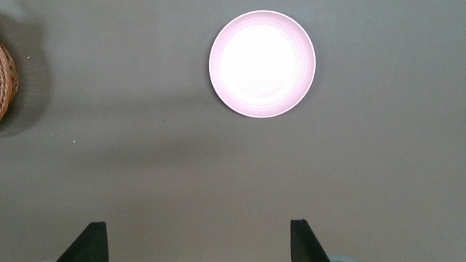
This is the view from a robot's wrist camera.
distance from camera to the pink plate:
23.1 inches
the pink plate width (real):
7.8 inches
